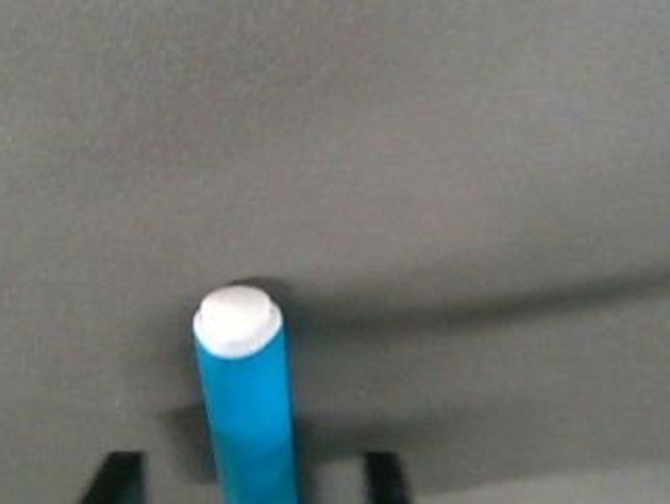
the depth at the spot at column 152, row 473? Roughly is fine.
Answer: 0.16 meters.
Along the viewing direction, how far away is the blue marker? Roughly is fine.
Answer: 0.15 meters.
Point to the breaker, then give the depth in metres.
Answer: Breaker not found.
